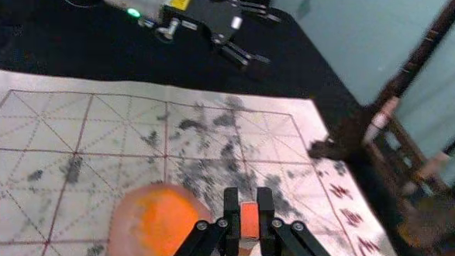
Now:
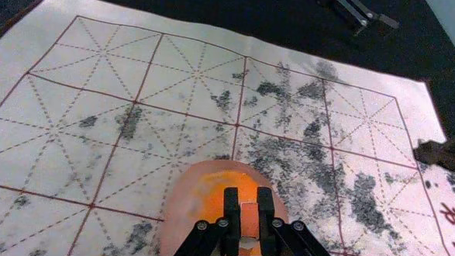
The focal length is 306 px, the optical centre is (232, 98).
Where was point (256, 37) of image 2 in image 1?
[172, 86]
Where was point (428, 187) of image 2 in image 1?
[320, 175]
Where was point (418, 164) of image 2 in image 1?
[311, 160]
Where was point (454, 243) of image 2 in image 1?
[341, 210]
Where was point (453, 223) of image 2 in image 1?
[340, 196]
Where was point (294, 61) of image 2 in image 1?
[207, 99]
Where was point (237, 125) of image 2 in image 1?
[165, 156]
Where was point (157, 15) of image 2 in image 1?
[85, 79]
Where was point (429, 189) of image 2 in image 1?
[321, 176]
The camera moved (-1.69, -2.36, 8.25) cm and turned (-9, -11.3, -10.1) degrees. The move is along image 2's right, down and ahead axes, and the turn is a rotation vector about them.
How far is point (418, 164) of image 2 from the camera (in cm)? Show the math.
In image 1: (311, 160)
Lens distortion: small
Without the rotation = (311, 160) rotated by (9, 11.3, 10.1) degrees = (368, 133)
Parallax in x = 368 - 418 = -50 px
Pixels from centre = 368 - 232 = 136 px
Depth = (focal length * move right - pixels from centre * move ahead) / parallax = (306 * (-1.69) - 136 * 8.25) / (-50) = (-517.14 - 1122) / (-50) = -1639.14 / (-50) = 32.8 cm
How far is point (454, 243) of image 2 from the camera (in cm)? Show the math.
In image 1: (341, 210)
Lens distortion: small
Without the rotation = (341, 210) rotated by (9, 11.3, 10.1) degrees = (388, 188)
Parallax in x = 388 - 454 = -66 px
Pixels from centre = 388 - 232 = 156 px
Depth = (focal length * move right - pixels from centre * move ahead) / parallax = (306 * (-1.69) - 156 * 8.25) / (-66) = (-517.14 - 1287) / (-66) = -1804.14 / (-66) = 27.3 cm
